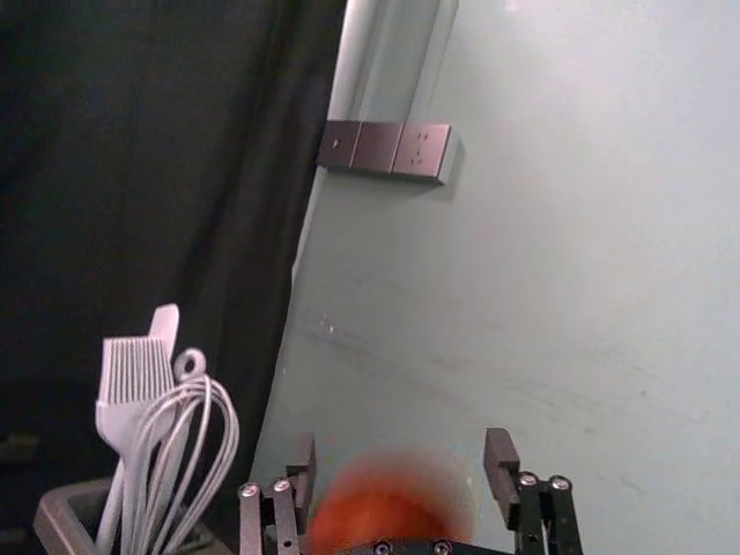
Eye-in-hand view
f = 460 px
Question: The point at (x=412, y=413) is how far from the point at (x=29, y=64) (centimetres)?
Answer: 73.6 centimetres

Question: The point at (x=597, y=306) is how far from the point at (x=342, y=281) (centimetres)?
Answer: 42.6 centimetres

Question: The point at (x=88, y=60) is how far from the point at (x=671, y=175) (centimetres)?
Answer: 80.2 centimetres

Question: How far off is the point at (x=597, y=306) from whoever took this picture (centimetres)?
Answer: 60.2 centimetres

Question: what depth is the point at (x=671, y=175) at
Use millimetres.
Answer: 570 millimetres

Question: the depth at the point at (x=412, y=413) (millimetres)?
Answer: 734 millimetres

